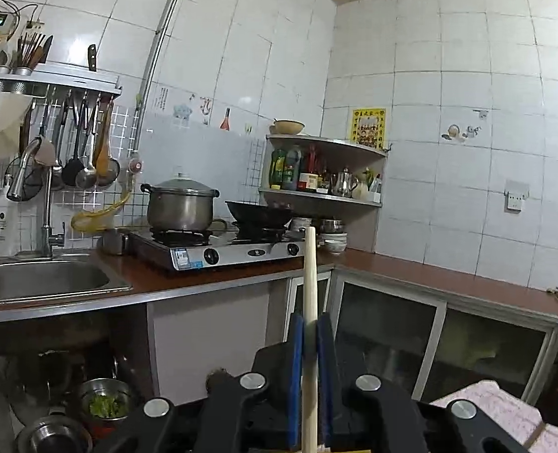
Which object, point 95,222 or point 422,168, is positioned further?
point 422,168

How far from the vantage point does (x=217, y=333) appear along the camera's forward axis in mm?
1024

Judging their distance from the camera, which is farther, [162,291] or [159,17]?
[159,17]

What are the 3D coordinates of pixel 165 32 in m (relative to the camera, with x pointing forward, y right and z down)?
(1.145, -0.540, -0.893)

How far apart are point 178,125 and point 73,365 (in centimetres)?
111.1

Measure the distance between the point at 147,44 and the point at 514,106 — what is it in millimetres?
1929

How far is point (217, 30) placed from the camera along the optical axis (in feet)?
4.501

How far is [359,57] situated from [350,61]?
7.7 centimetres

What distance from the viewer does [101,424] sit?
69.6 cm

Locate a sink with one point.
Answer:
[40,279]

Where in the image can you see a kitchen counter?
(434,274)

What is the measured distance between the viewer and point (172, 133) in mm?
1325

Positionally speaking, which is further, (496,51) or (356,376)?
(496,51)

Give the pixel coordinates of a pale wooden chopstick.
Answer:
[309,279]

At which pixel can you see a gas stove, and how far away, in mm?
[215, 249], 984 mm

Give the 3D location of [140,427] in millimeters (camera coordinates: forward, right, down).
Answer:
(58, -36, 48)

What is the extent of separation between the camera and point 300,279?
1244 millimetres

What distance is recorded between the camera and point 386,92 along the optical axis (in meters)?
1.822

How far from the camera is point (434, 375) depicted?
110.2cm

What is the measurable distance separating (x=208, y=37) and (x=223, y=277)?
1.213 meters

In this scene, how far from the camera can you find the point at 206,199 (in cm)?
106.4
